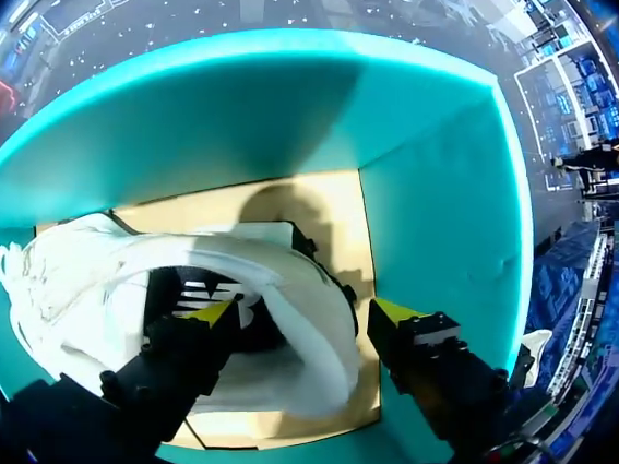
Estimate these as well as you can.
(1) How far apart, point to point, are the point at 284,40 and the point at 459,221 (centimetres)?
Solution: Roughly 9.6 centimetres.
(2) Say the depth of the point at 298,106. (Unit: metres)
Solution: Depth: 0.062 metres.
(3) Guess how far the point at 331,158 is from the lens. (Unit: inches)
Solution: Its depth is about 5.3 inches.
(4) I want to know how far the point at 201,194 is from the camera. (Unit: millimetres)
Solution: Close to 156 millimetres.
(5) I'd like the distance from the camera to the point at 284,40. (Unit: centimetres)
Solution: That's 3.6 centimetres.
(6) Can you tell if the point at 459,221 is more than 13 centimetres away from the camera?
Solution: No
